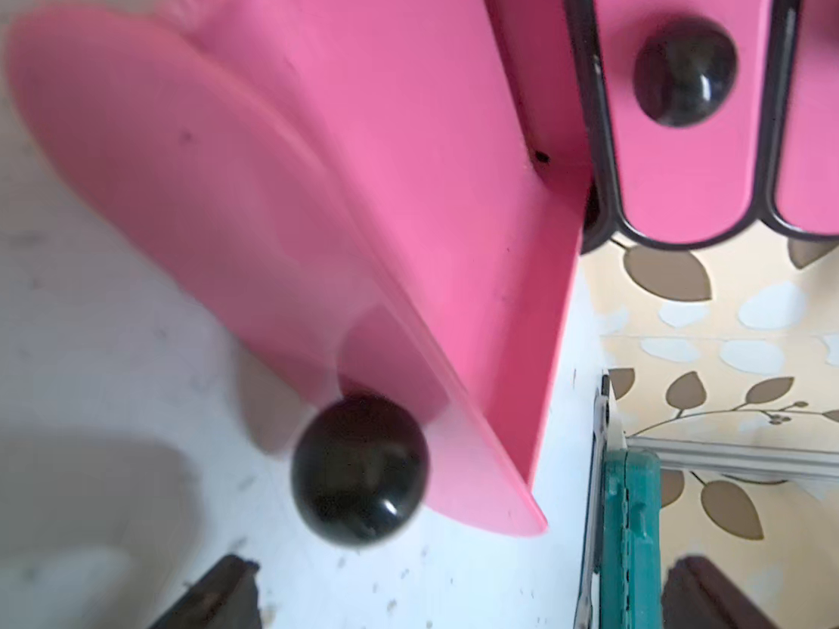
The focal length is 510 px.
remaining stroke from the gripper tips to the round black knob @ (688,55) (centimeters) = 10.0
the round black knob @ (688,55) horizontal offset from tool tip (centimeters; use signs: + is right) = 6.5
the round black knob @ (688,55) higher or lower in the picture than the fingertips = higher
